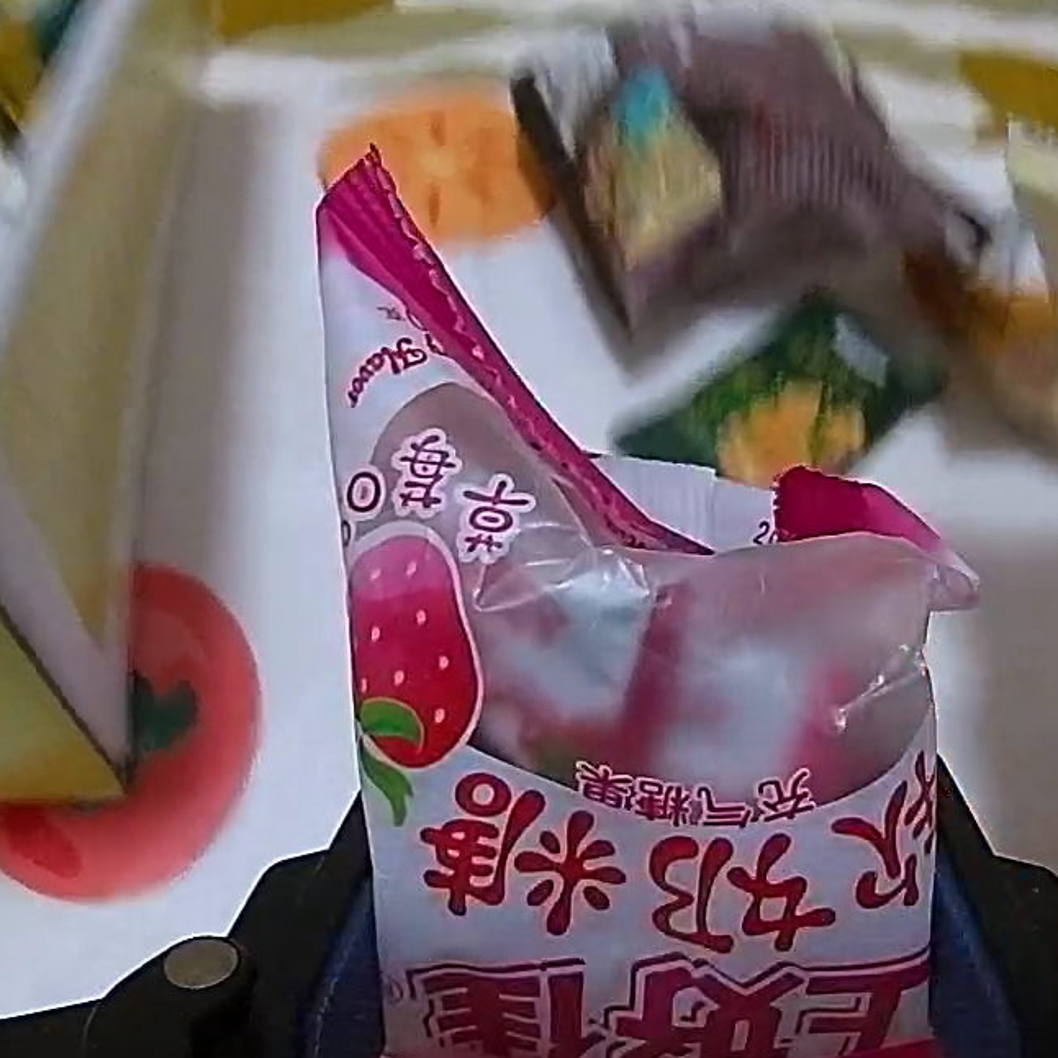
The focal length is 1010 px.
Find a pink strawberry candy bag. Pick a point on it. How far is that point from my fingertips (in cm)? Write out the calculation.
Where the fingertips would meet: at (664, 788), depth ≈ 13.1 cm
Pink strawberry candy bag: at (642, 695), depth ≈ 9.1 cm
Ahead = object depth - fingertip depth = 9.1 - 13.1 = -4.0 cm
Right of the fingertips ≈ -0.2 cm
Down from the fingertips ≈ -1.9 cm
Straight-line distance = sqrt(ahead^2 + right^2 + down^2) = sqrt((-4.0)^2 + (-0.2)^2 + (-1.9)^2) = 4.4 cm
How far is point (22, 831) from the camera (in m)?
0.181
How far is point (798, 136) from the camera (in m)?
0.258
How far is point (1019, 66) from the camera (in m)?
0.761
